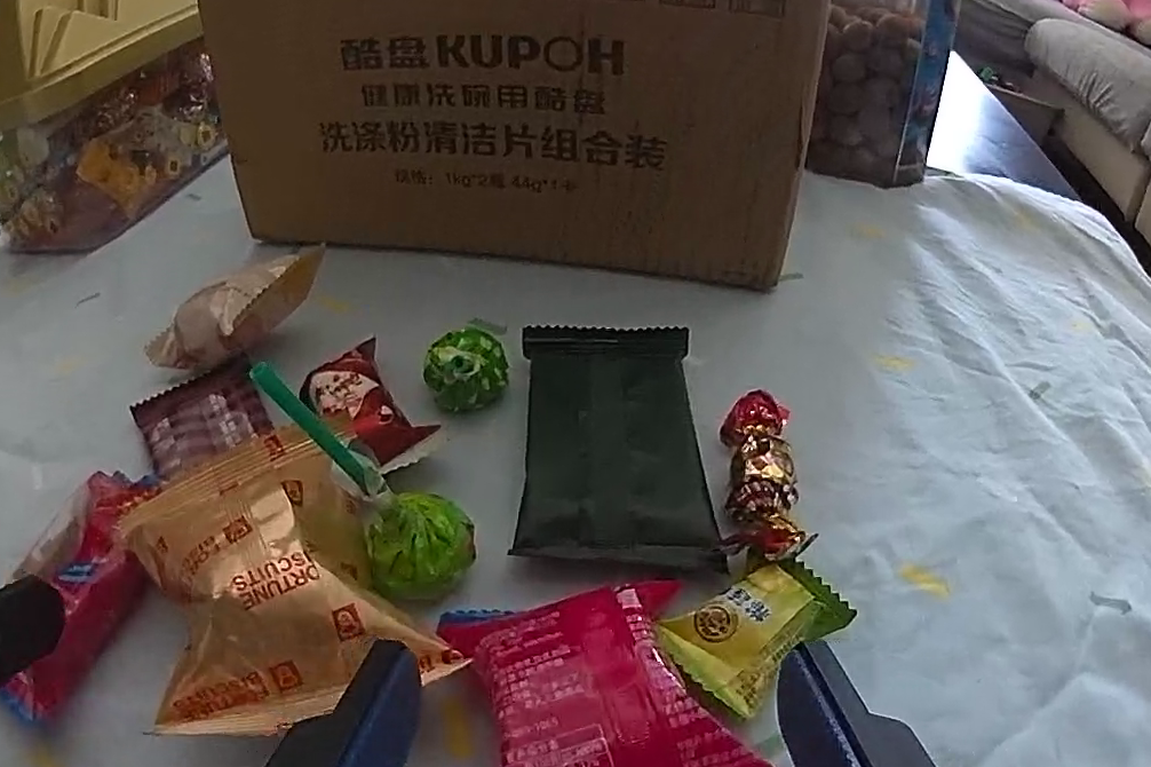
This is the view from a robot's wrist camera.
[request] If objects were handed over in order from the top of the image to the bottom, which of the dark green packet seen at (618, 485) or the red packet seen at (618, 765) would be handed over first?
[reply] The dark green packet.
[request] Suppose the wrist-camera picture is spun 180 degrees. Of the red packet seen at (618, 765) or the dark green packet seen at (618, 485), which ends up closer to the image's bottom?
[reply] The dark green packet.
